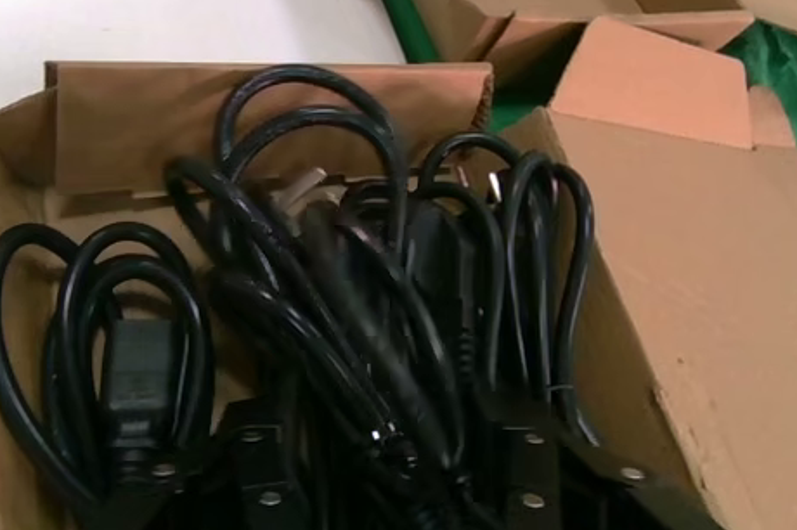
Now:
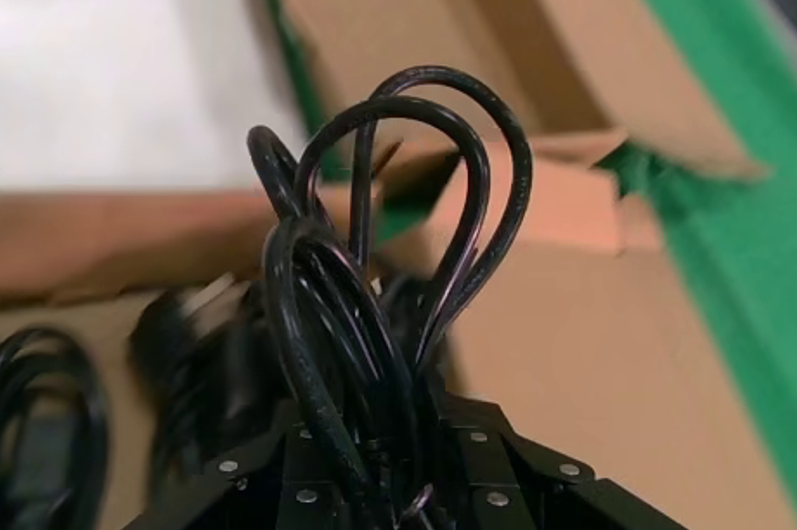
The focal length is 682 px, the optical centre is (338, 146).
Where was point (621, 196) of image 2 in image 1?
[748, 86]
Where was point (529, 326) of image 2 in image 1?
[666, 223]
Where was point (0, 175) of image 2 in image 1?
hidden
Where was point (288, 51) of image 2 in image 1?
out of view
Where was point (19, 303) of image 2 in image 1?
[95, 205]
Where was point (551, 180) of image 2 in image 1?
[678, 63]
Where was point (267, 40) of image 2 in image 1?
out of view
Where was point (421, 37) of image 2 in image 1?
out of view
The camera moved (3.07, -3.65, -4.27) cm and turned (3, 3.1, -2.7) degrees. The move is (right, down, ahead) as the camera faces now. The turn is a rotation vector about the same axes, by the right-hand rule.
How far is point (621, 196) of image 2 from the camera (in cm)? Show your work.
In image 1: (748, 86)
Lens distortion: small
Without the rotation = (748, 86) rotated by (-3, -3.1, 2.7) degrees = (700, 141)
Disparity in x = 700 - 621 = 79 px
Pixels from centre = 700 - 338 = 362 px
Depth = (focal length · move right - pixels from centre · move ahead) / disparity = (682 · 3.07 - 362 · (-4.27)) / 79 = (2093.74 - (-1545.74)) / 79 = 3639.48 / 79 = 46.1 cm
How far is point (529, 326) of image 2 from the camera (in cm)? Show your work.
In image 1: (666, 223)
Lens distortion: small
Without the rotation = (666, 223) rotated by (-3, -3.1, 2.7) degrees = (619, 271)
Disparity in x = 619 - 529 = 90 px
Pixels from centre = 619 - 338 = 281 px
Depth = (focal length · move right - pixels from centre · move ahead) / disparity = (682 · 3.07 - 281 · (-4.27)) / 90 = (2093.74 - (-1199.87)) / 90 = 3293.61 / 90 = 36.6 cm
